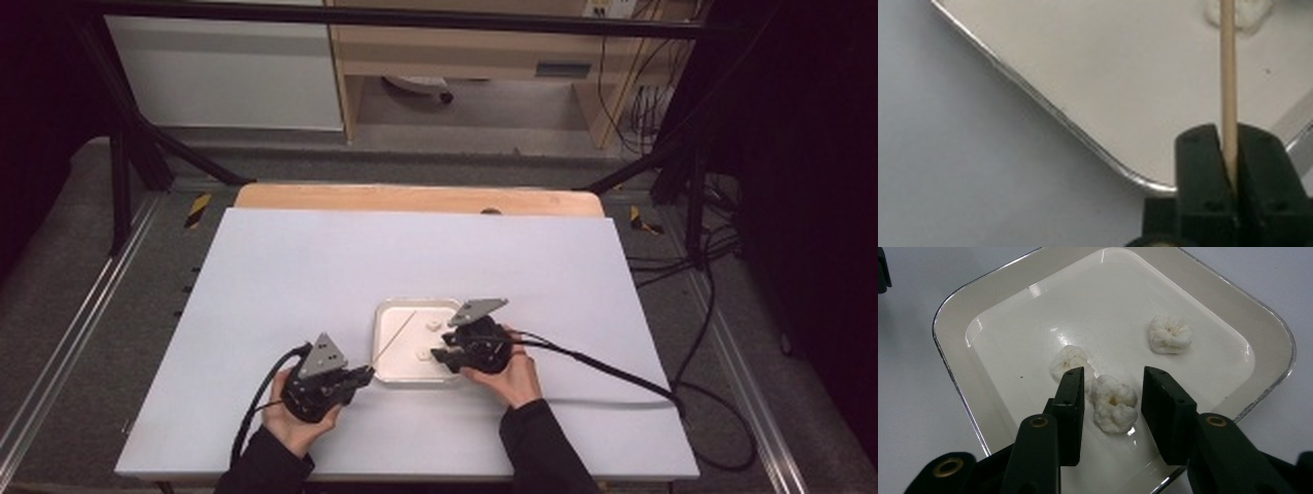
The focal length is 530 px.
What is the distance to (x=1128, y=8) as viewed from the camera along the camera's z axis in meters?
0.195

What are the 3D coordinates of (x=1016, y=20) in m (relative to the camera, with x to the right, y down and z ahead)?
(-0.027, -0.036, 0.194)

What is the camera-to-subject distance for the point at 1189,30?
0.187 meters

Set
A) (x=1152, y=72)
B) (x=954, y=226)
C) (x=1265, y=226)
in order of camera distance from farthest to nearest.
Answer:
1. (x=1152, y=72)
2. (x=954, y=226)
3. (x=1265, y=226)

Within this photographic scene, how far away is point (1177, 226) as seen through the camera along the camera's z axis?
0.249 ft

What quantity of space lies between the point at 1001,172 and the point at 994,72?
0.039 metres

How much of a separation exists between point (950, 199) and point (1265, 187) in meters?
0.104

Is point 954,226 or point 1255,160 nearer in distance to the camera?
point 1255,160

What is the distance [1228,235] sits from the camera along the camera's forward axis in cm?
7.3

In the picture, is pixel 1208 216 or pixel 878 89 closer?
pixel 1208 216

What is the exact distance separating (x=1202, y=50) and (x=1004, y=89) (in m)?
0.068

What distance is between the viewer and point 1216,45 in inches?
7.18

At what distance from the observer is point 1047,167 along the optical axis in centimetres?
16.0

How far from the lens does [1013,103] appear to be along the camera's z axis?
17.5 cm

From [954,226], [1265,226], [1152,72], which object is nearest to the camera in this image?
[1265,226]

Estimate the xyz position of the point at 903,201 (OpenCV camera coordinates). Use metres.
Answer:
(-0.053, 0.022, 0.156)

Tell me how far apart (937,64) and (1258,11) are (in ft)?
0.367

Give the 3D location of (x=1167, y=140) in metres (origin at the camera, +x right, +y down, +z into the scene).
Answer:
(0.022, 0.005, 0.161)

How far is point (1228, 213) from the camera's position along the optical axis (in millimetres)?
73

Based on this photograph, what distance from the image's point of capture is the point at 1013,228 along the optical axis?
14.9 centimetres

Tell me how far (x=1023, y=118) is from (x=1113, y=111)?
1.11 inches

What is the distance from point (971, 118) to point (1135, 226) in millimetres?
63
